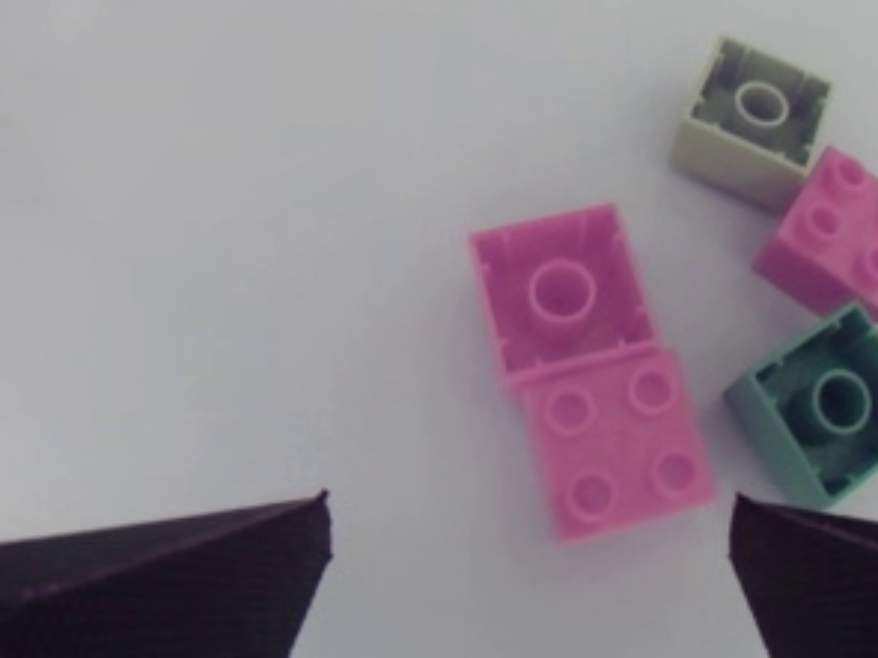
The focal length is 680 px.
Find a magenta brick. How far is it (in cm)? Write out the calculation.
Location: (569, 320)
Edges: (487, 311), (636, 272)
Apparent size = √((636 - 487)² + (311 - 272)²) = 154 px
Real size ≈ 3.1 cm
Depth = focal length × real size / apparent size = 680 × 3.1 / 154 = 13.7 cm
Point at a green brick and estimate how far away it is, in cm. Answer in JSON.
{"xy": [825, 406], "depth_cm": 13.5}
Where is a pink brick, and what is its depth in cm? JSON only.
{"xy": [840, 251], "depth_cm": 13.9}
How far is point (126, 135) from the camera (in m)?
0.17
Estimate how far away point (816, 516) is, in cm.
8.3
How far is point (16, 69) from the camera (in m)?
0.18
